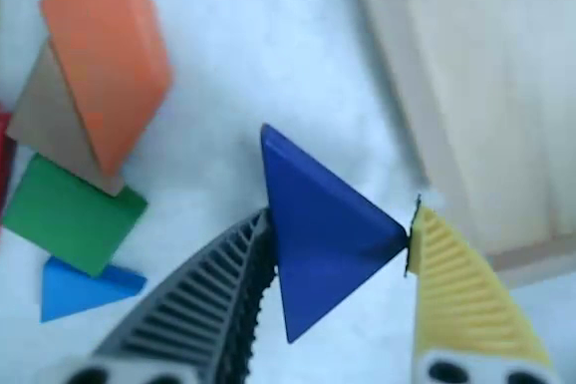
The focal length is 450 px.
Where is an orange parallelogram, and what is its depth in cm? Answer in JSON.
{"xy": [106, 35], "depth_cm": 11.6}
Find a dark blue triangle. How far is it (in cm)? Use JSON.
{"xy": [320, 234], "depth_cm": 11.8}
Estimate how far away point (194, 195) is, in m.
0.15
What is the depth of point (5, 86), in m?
0.13
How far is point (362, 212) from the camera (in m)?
0.11
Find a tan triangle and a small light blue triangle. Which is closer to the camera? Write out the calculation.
Tan triangle: at (51, 125), depth ~ 12.9 cm
Small light blue triangle: at (86, 289), depth ~ 16.5 cm
Depths: 12.9 < 16.5
Answer: tan triangle
